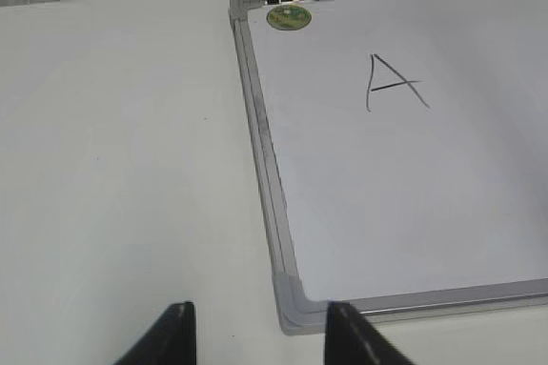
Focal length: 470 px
Checking: how far is the board near 357,191 from my camera right now in mm? 425 millimetres
Should the jaws be shifted right to match up with the board near 357,191? Answer yes or no. yes
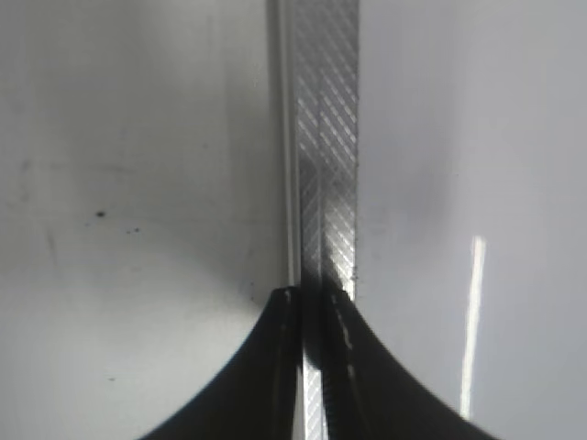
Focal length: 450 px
Checking: how far is the ridged grey frame strip near 326,137 from my camera right now in mm? 103 millimetres
